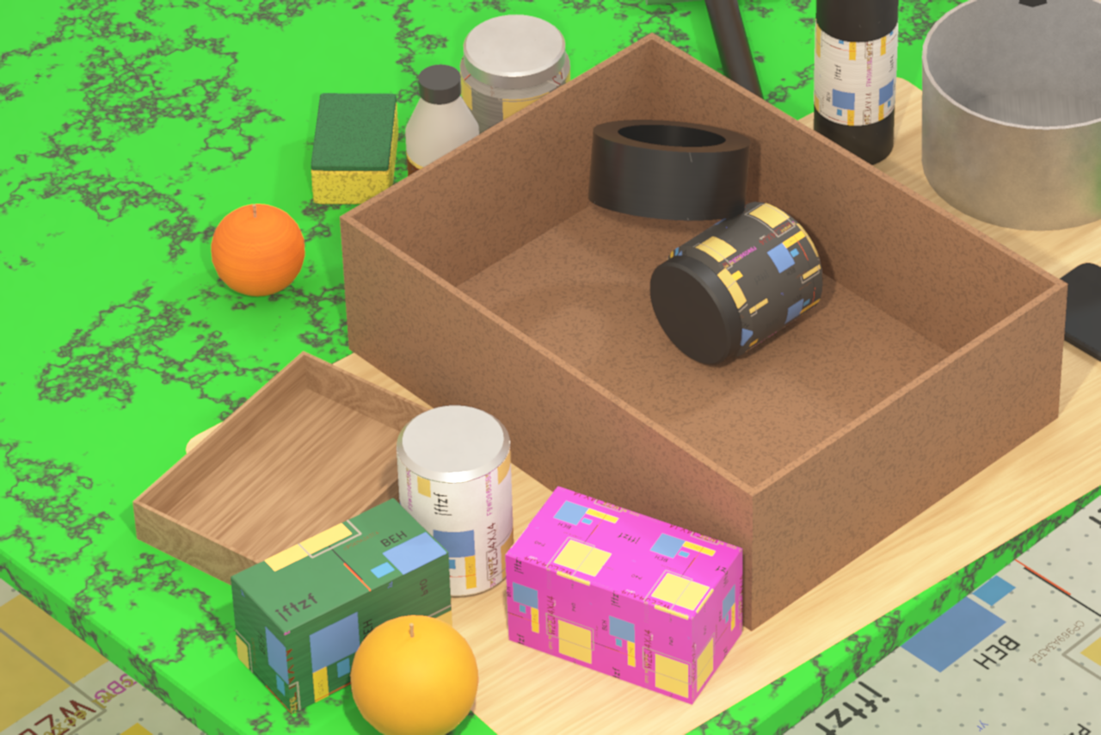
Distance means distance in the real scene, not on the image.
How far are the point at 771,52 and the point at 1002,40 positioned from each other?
187 mm

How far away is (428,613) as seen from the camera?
2.853 meters

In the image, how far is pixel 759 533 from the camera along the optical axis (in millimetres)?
2822

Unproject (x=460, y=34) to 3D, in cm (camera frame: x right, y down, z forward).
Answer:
(-6.9, -25.6, 337.8)

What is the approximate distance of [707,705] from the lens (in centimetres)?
282.4

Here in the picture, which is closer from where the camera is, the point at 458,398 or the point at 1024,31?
the point at 458,398

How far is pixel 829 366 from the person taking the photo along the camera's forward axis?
120.81 inches

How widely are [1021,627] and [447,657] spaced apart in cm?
118.7

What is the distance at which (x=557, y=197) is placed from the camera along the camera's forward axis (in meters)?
3.178

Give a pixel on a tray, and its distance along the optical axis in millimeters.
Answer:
(279,470), 3000 millimeters

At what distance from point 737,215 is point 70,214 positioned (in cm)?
51.2

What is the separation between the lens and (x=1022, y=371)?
9.715 ft

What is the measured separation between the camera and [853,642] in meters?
2.865

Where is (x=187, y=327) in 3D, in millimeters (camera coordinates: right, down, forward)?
(-258, -28, 3121)

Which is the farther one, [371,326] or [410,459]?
[371,326]

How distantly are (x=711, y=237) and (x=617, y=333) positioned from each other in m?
0.108

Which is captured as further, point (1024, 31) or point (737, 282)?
point (1024, 31)

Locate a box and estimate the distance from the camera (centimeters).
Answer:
(335, 600), 279.8 centimeters

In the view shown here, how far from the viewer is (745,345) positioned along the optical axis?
3044 mm
